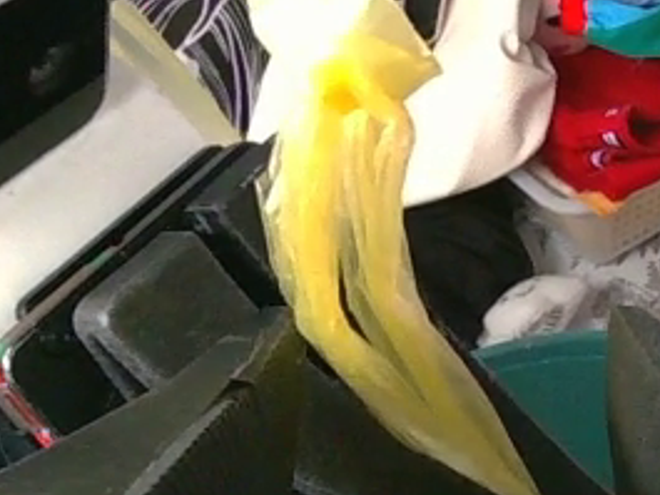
Operator: The yellow strip at (352, 217): less than 2 inches from camera? Write 1 for yes and 0 for no.
Robot: 0
Operator: The point at (452, 461): less than 13 inches from camera? Write 1 for yes and 0 for no.
Robot: 1
Operator: The point at (399, 456): less than 11 inches from camera? Write 1 for yes and 0 for no.
Robot: 1
Operator: The point at (589, 242): less than 71 inches from camera? Write 1 for yes and 0 for no.
Robot: 1
Operator: The point at (379, 354): less than 4 inches from camera? Write 1 for yes and 0 for no.
Robot: 0
